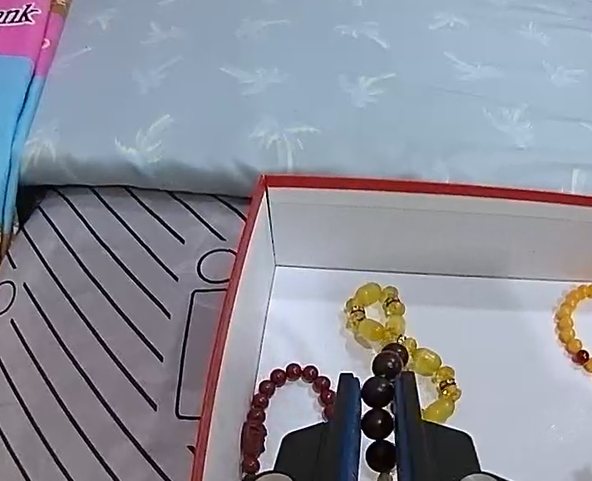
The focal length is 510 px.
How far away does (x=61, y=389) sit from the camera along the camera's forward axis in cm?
23.6

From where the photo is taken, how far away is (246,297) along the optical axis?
0.721 ft

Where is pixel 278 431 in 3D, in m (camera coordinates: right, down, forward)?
(-0.010, 0.085, 0.219)

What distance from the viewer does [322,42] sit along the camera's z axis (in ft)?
1.300

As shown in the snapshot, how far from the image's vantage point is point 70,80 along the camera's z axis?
0.372 meters

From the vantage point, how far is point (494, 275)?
27.3 centimetres

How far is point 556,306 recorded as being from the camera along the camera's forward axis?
25.7 centimetres

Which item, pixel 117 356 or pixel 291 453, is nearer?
pixel 291 453

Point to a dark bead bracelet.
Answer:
(381, 411)

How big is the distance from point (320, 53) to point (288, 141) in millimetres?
116

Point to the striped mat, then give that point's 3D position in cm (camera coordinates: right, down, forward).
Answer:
[83,297], at (-12.3, 3.1, 27.6)

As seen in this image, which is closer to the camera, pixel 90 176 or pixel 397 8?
pixel 90 176

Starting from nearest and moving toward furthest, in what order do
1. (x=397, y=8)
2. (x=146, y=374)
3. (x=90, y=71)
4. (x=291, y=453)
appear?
(x=291, y=453)
(x=146, y=374)
(x=90, y=71)
(x=397, y=8)

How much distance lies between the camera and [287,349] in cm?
25.0

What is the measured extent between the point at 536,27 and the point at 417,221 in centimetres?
33.0

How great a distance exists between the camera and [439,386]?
0.227 metres

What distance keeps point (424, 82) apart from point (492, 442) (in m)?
0.254

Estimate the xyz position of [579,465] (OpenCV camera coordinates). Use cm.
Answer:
(12.9, 10.6, 19.5)

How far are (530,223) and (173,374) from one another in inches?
7.69
